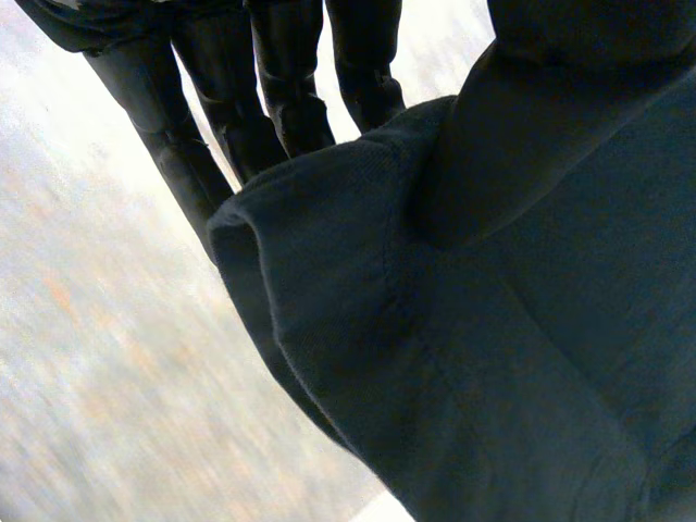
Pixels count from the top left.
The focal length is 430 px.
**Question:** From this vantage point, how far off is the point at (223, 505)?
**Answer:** ~67.4 centimetres

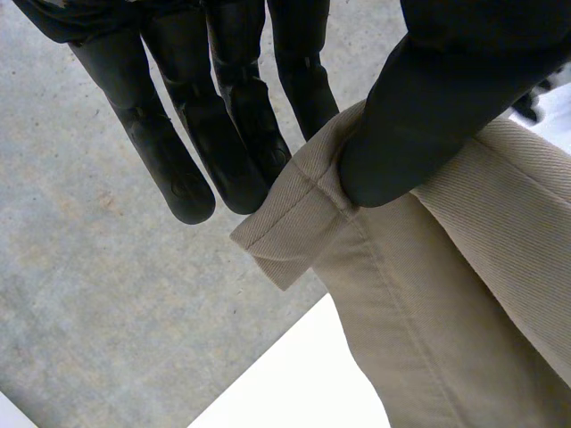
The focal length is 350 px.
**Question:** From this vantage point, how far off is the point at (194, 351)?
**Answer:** ~65.1 centimetres

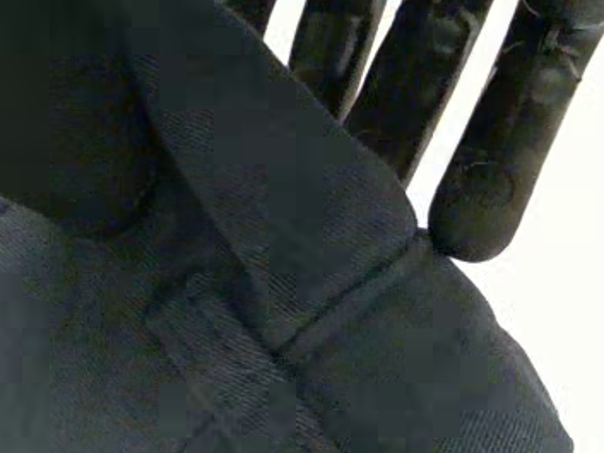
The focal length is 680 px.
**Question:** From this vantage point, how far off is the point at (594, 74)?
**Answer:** ~68.9 centimetres

